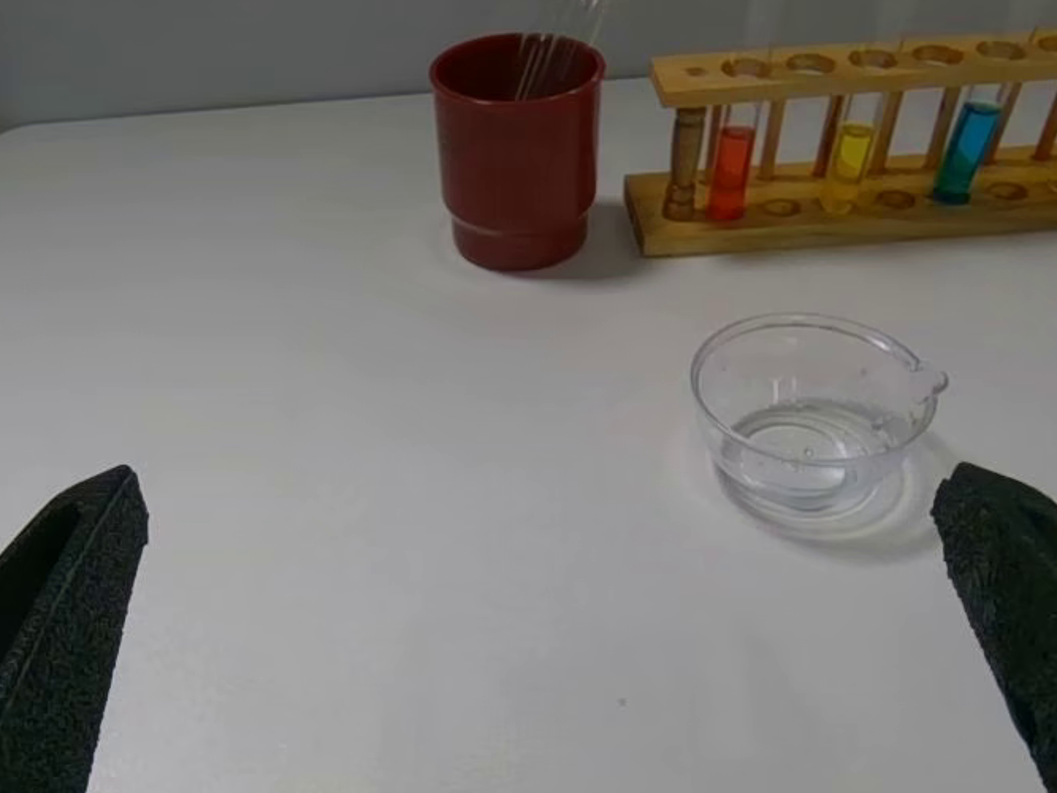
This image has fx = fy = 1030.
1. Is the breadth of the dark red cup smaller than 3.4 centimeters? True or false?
False
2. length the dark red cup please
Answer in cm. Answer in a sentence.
Physically, the dark red cup is about 11.4 centimeters in length.
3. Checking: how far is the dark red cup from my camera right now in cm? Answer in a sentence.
The distance between the lens and the dark red cup is 46.3 centimeters.
